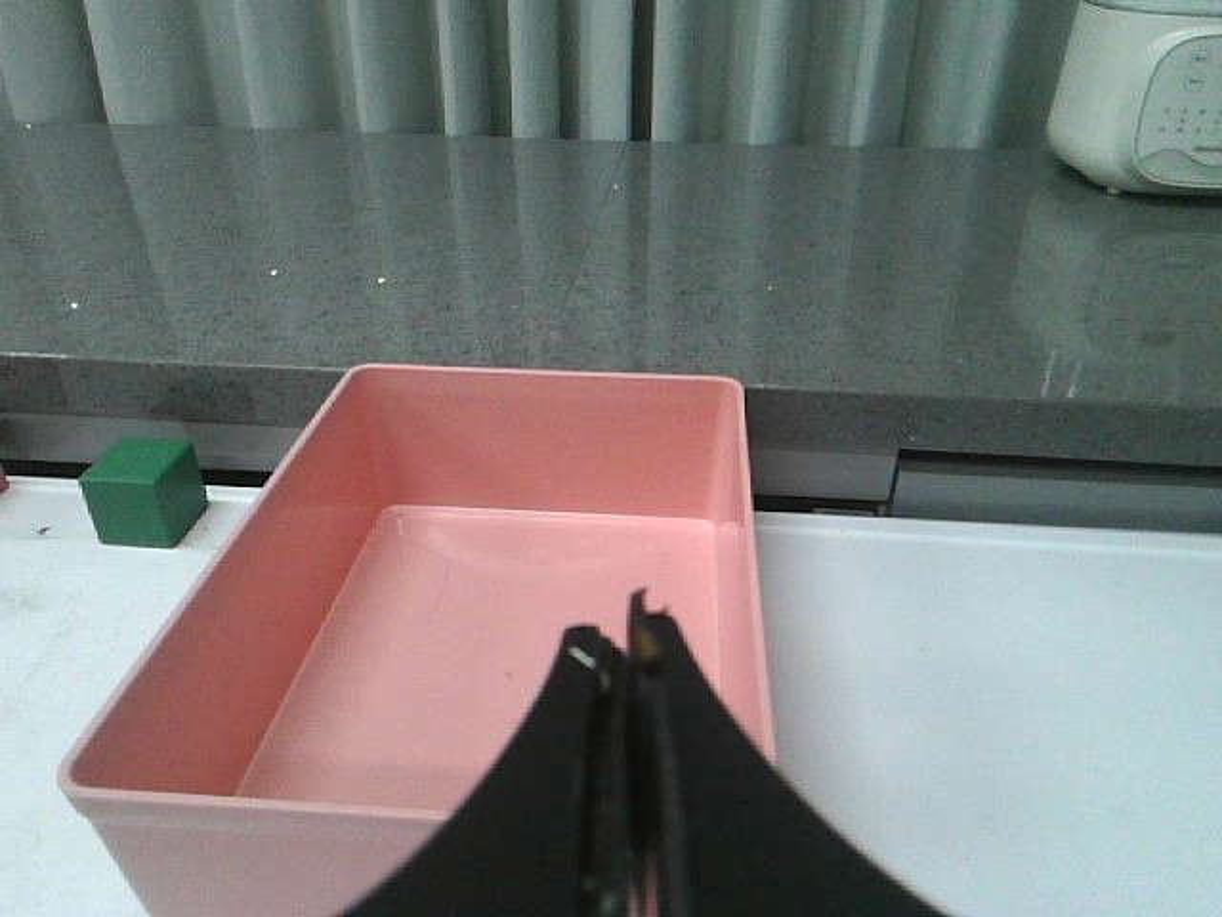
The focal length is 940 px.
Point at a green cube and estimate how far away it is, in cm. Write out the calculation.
Position in the image: (144, 490)
Opposite edges: (143, 438), (143, 547)
Span in pixels = 547 - 438 = 109 px
Physical span ≈ 6.9 cm
Distance = focal length * physical span / span in pixels = 940 * 6.9 / 109 = 59.5 cm
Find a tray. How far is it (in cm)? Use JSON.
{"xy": [499, 633], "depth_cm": 51.5}
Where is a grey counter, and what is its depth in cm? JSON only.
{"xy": [575, 230], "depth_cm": 84.2}
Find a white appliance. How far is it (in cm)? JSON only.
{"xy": [1144, 86], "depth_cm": 84.4}
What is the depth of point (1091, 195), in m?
0.940
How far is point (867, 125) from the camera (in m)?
1.109
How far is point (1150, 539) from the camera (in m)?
0.603
